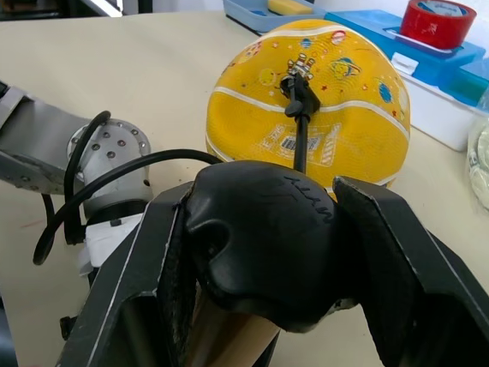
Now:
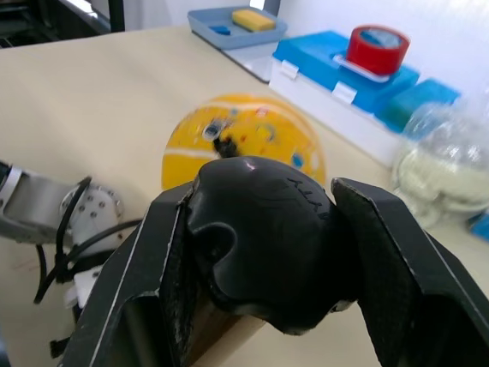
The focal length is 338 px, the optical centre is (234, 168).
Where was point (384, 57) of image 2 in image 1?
[448, 28]
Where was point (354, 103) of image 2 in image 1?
[415, 74]
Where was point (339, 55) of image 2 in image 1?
[392, 29]
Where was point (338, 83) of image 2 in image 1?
[395, 54]
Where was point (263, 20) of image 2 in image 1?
[300, 6]
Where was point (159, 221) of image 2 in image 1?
on the gripper
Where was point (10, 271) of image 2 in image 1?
[18, 233]
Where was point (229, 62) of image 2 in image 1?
hidden
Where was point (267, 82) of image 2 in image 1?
hidden
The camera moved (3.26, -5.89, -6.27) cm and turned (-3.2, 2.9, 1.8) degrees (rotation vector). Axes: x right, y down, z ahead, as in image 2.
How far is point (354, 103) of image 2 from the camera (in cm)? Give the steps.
Match in image 1: (415, 74)
Lens distortion: small
With the camera's turn undone = (415, 74) rotated by (3.2, -2.9, -1.8) degrees = (393, 51)
Parallax in y = 51 − 103 = -52 px
Pixels from centre = 51 − 168 = -117 px
Depth = (focal length × move down − pixels from centre × move ahead) / parallax = (338 × (-5.89) − (-117) × (-6.27)) / (-52) = (-1990.82 − 733.59) / (-52) = -2724.41 / (-52) = 52.4 cm
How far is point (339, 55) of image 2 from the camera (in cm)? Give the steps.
Match in image 1: (392, 29)
Lens distortion: small
With the camera's turn undone = (392, 29) rotated by (3.2, -2.9, -1.8) degrees = (371, 5)
Parallax in y = 5 − 55 = -50 px
Pixels from centre = 5 − 168 = -163 px
Depth = (focal length × move down − pixels from centre × move ahead) / parallax = (338 × (-5.89) − (-163) × (-6.27)) / (-50) = (-1990.82 − 1022.01) / (-50) = -3012.83 / (-50) = 60.3 cm
